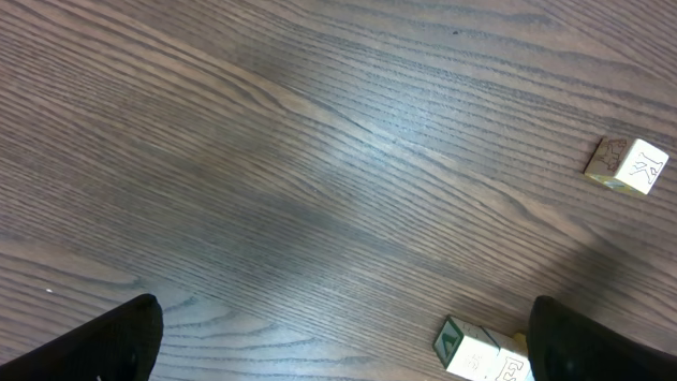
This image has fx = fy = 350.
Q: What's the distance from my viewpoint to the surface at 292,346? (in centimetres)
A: 26.3 centimetres.
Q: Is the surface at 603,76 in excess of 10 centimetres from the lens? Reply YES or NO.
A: YES.
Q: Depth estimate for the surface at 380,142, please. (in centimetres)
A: 24.6 centimetres.
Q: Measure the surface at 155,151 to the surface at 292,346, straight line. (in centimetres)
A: 17.1 centimetres.
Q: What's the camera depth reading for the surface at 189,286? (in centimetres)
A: 24.8 centimetres.
